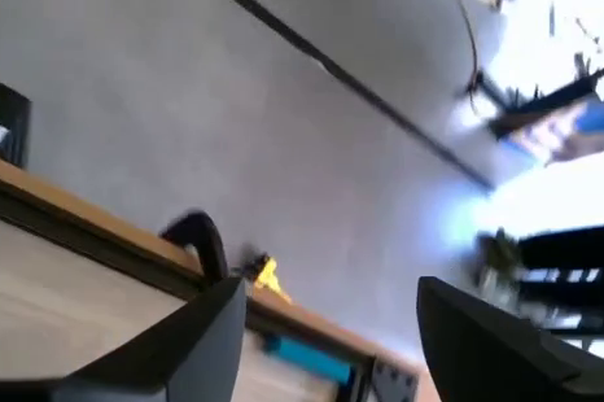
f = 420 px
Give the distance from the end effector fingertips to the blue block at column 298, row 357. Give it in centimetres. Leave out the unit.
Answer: 26.3
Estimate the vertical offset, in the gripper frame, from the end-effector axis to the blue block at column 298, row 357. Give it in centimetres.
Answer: 16.9 down
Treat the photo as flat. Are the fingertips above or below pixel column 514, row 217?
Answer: below
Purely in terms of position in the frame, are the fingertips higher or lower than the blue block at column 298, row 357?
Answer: higher
